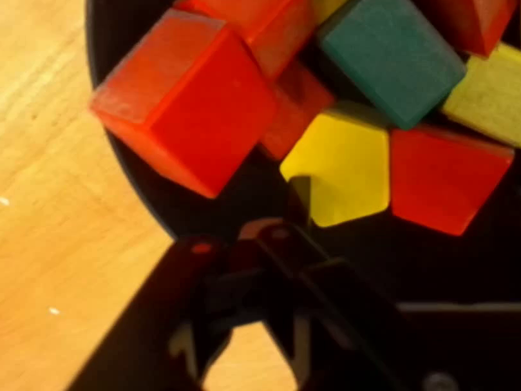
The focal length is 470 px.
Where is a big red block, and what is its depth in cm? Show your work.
Position in the image: (208, 111)
Endpoints: (133, 47), (253, 148)
Size in the image = √((253 − 133)² + (148 − 47)²) = 157 px
Physical size ≈ 4.4 cm
Depth = focal length × physical size / size in the image = 470 × 4.4 / 157 = 13.2 cm
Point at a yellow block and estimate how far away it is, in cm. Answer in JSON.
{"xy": [350, 169], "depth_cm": 15.3}
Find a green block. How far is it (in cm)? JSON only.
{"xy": [391, 53], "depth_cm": 13.9}
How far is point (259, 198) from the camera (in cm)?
18.0
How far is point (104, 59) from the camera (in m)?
0.13
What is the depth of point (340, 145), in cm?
15.1
